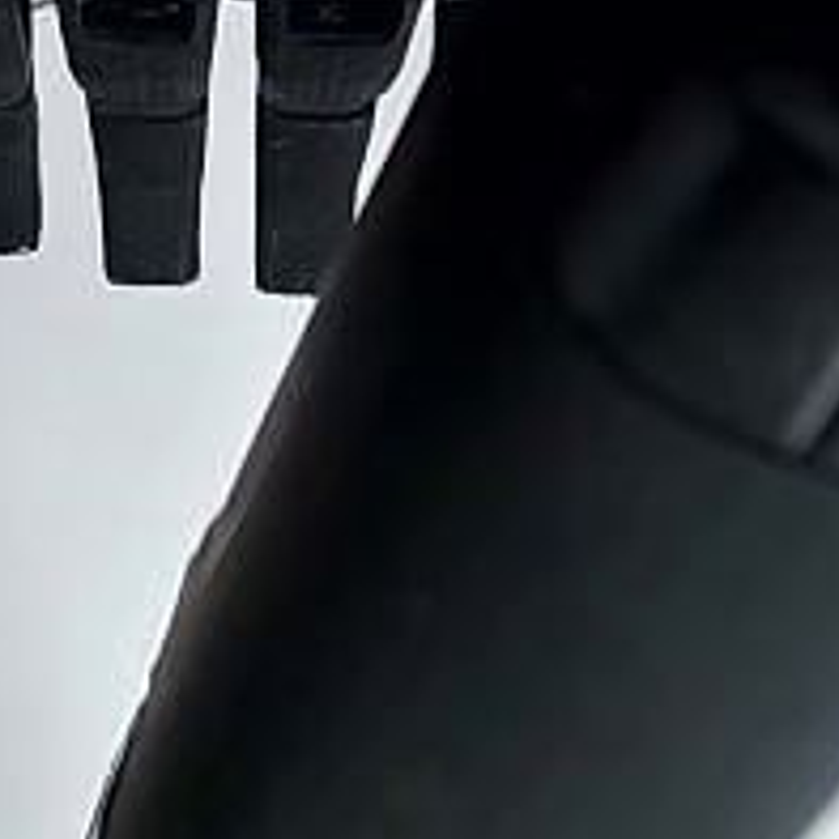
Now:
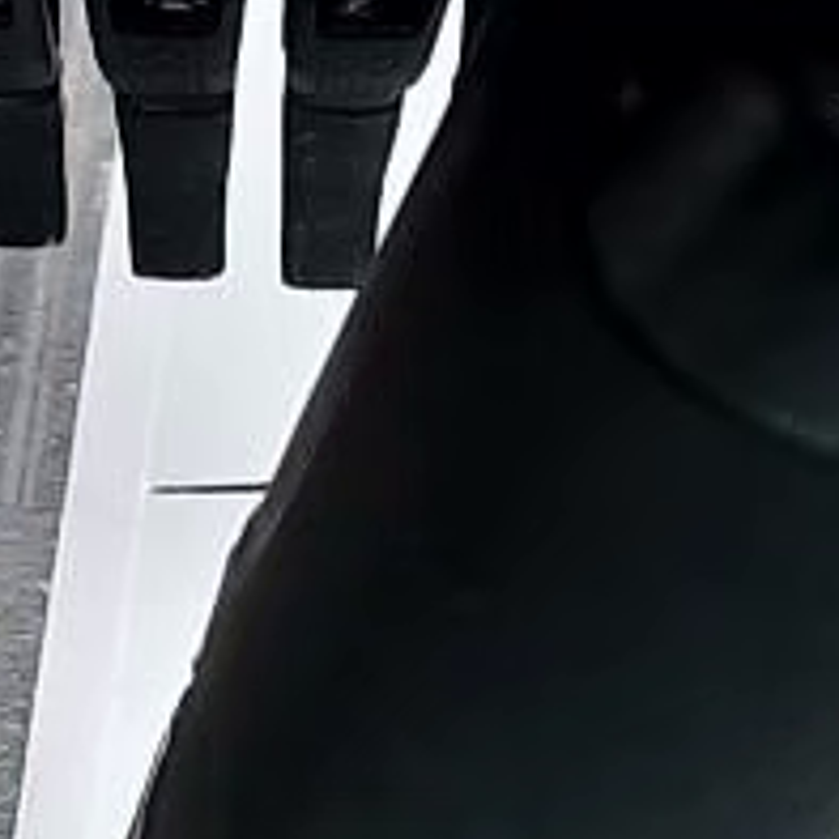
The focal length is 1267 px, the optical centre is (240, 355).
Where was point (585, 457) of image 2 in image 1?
on the gripper
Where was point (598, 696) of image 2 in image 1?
on the gripper
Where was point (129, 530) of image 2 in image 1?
out of view
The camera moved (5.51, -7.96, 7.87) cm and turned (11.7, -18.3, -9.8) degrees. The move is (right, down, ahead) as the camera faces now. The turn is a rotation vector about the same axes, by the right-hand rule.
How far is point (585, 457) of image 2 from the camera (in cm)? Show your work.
Match in image 1: it moves with the camera, so can't triangulate
Depth by eye: about 4.7 cm
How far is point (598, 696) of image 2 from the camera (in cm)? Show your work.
Match in image 1: it moves with the camera, so can't triangulate
Depth by eye: about 5.0 cm
